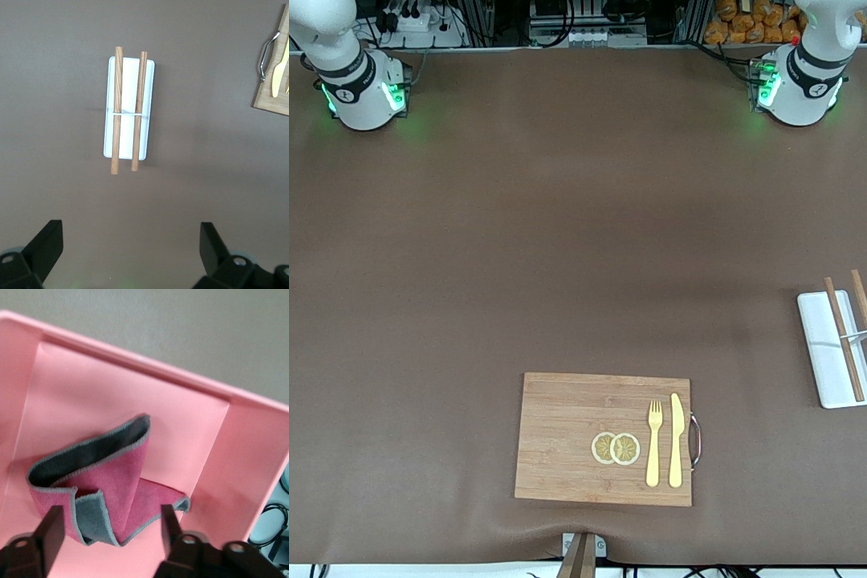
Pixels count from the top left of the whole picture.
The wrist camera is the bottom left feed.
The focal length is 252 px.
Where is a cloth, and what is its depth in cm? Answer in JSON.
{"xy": [115, 474], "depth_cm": 27.2}
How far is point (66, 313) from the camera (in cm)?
24.6
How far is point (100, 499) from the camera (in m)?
0.265
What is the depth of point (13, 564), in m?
0.095
